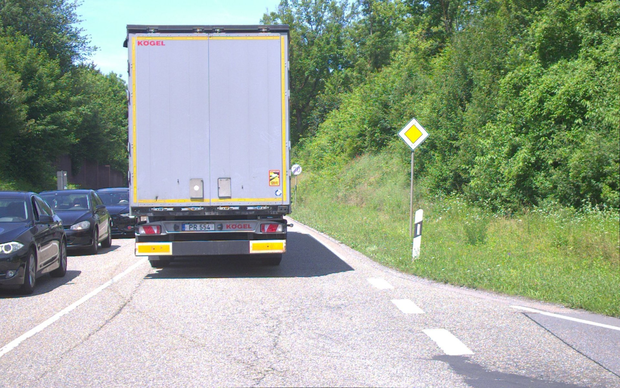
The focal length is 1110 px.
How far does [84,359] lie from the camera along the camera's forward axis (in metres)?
9.78

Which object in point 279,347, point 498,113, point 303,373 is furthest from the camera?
point 498,113

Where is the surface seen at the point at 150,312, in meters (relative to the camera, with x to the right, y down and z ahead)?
(-1.90, 1.47, 13.41)

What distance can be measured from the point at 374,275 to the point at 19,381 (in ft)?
34.5

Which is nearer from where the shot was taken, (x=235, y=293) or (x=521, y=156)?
(x=235, y=293)

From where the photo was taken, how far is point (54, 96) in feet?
246

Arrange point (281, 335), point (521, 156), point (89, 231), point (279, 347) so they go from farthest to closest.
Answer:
point (521, 156) > point (89, 231) > point (281, 335) > point (279, 347)

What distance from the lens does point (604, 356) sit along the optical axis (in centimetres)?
1023

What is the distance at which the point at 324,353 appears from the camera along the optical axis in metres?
10.3

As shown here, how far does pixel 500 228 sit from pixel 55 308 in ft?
53.0

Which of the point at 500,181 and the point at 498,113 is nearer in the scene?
the point at 500,181

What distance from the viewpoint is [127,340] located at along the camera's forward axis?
1098 centimetres

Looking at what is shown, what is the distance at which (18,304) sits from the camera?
571 inches

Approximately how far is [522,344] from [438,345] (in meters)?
0.83

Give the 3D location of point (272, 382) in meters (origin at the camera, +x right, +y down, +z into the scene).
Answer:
(-0.28, 1.53, 8.87)

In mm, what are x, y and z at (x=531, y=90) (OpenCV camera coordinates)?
(5860, -2606, 29081)

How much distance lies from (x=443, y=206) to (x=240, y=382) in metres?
26.6

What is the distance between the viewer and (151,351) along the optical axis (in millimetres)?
10254

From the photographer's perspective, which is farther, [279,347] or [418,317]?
[418,317]

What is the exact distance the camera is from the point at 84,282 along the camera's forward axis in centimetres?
1758

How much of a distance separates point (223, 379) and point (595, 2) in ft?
86.3

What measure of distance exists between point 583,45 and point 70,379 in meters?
23.1

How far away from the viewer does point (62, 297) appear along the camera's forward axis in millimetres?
15471
